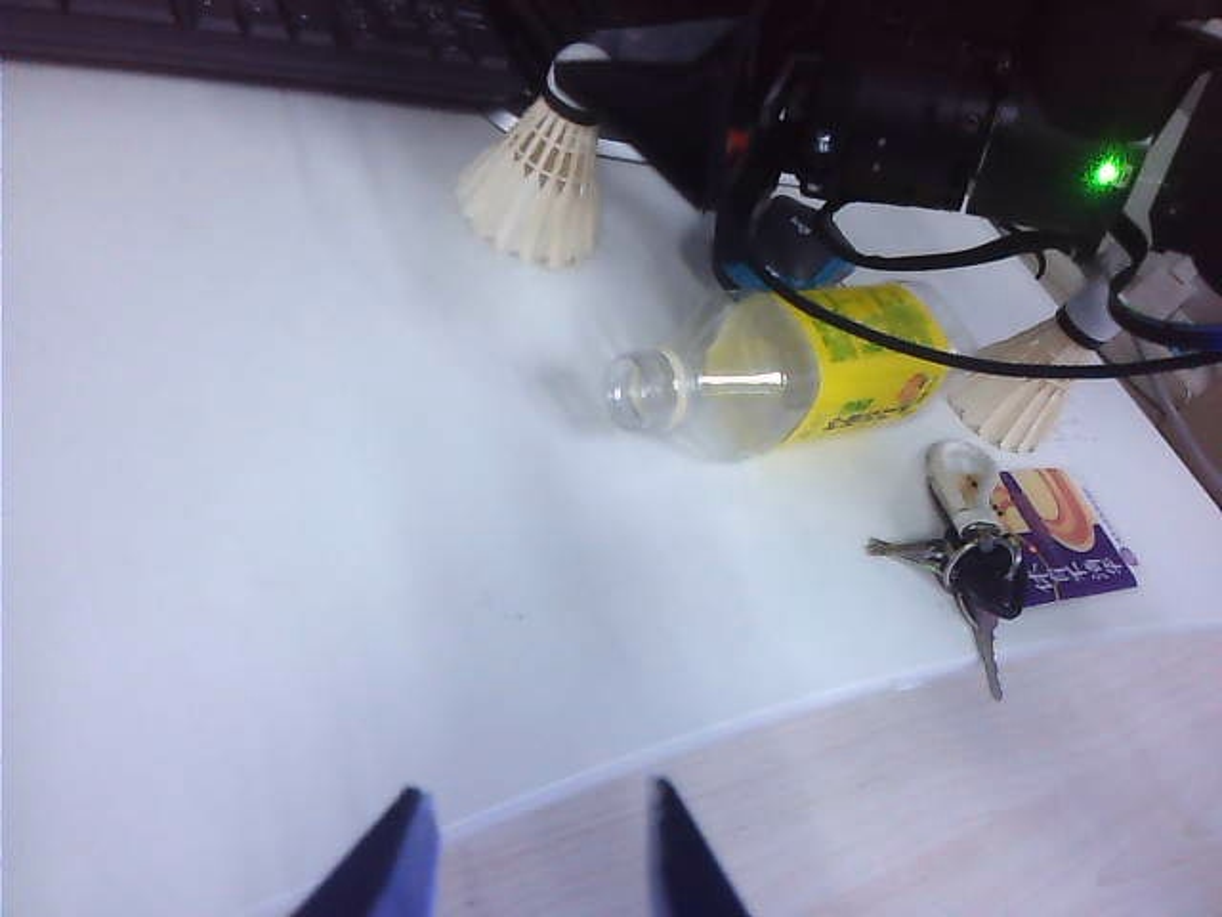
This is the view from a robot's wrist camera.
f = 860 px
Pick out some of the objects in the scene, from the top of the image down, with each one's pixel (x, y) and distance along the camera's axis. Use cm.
- black keyboard: [436, 52], 39.6 cm
- clear plastic bottle: [758, 375], 32.1 cm
- purple snack packet: [1068, 553], 40.8 cm
- bunch of keys: [978, 562], 35.3 cm

